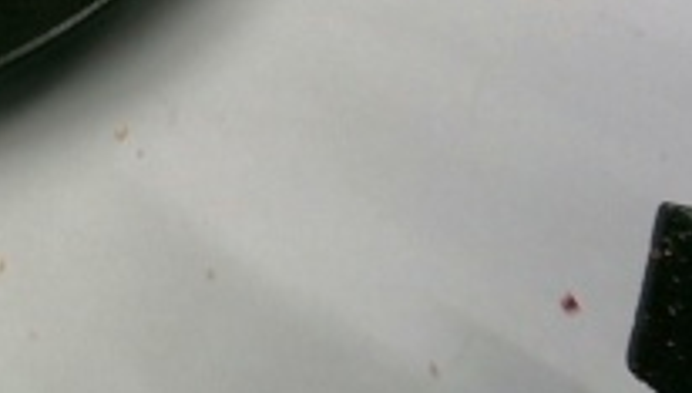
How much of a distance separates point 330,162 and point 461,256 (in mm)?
32

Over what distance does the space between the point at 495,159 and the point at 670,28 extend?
0.05m

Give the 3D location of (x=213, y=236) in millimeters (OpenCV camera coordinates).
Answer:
(-27, 8, 144)

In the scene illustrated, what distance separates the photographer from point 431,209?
14.7 cm

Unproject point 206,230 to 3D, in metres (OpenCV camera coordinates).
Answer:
(-0.028, 0.007, 0.145)

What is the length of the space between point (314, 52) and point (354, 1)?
1.8cm

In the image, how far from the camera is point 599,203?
14.7 cm

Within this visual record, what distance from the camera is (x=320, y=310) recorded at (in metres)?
0.14

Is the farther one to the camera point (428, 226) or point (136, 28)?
point (136, 28)

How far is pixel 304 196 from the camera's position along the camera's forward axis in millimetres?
149

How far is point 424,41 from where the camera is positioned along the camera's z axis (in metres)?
0.17

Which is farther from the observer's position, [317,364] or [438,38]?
[438,38]

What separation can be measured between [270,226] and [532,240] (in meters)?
0.05

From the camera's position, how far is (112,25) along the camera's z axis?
176mm

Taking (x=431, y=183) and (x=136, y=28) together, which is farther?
(x=136, y=28)

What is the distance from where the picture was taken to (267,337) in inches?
5.23

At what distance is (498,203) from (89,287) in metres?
0.08

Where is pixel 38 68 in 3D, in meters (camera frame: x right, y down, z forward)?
(-0.075, -0.032, 0.169)

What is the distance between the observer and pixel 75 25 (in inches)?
5.67

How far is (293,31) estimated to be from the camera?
0.17 meters
